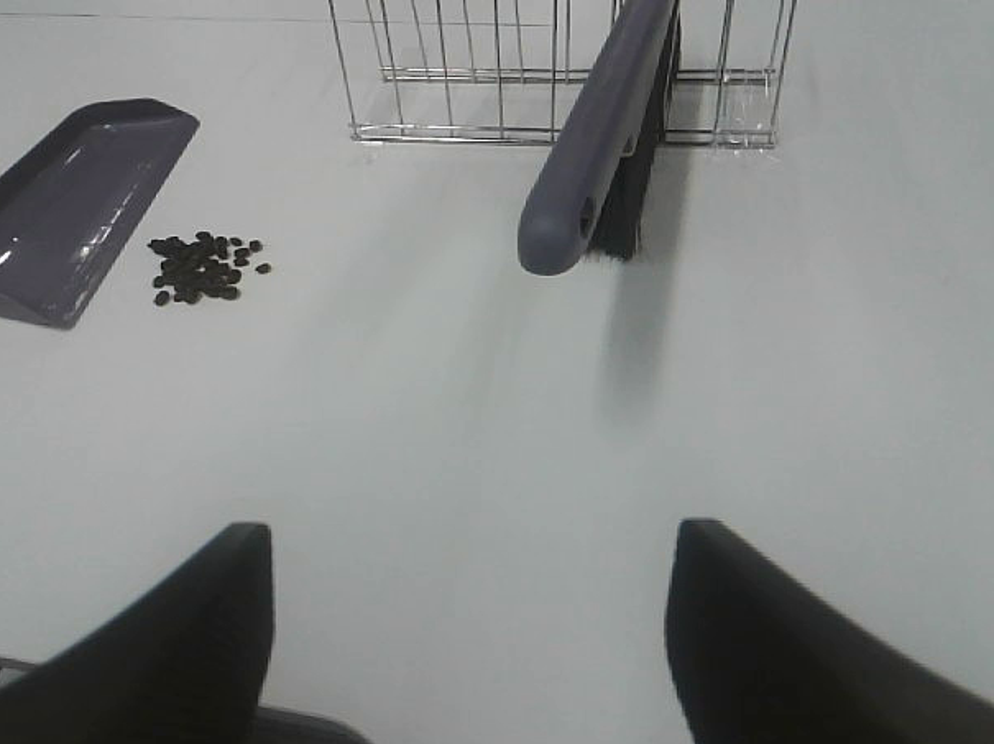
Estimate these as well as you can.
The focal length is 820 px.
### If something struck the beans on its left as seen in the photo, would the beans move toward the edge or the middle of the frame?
the middle

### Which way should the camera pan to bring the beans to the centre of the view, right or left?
left

